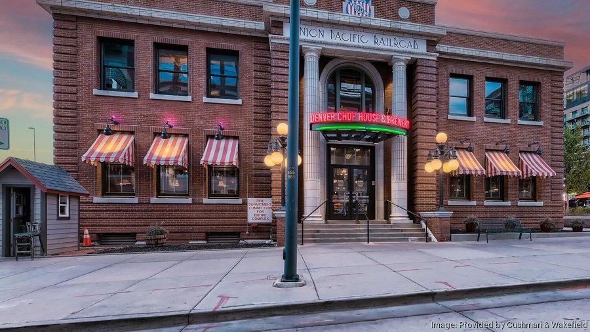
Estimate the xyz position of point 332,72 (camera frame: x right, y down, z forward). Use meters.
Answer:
(1.75, -4.34, 13.72)

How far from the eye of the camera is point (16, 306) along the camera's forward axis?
483cm

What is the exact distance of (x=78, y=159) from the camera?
1191 centimetres

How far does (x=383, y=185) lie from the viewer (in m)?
13.5

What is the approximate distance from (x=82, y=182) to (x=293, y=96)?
10469 mm

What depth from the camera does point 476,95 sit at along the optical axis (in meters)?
15.0

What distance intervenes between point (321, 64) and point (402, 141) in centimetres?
505

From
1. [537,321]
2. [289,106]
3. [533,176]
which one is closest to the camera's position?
[537,321]

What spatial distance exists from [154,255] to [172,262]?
5.21 ft

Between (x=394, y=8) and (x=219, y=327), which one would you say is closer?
(x=219, y=327)

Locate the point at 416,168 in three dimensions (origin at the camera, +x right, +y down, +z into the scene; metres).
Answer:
(5.36, 0.10, 13.04)

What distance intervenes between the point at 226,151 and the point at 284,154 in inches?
106

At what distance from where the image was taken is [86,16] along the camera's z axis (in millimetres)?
12039

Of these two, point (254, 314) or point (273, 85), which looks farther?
point (273, 85)

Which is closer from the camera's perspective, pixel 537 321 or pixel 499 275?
pixel 537 321

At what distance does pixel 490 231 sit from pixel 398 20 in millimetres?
9741

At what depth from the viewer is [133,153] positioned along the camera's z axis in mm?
12125

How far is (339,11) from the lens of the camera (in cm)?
1273

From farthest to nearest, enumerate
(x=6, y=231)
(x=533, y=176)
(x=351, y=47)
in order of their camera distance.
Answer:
(x=533, y=176)
(x=351, y=47)
(x=6, y=231)

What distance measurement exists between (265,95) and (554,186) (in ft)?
51.9

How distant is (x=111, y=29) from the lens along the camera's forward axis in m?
12.2

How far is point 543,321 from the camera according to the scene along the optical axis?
4180mm

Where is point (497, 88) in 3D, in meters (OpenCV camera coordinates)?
(10.76, -4.12, 15.68)
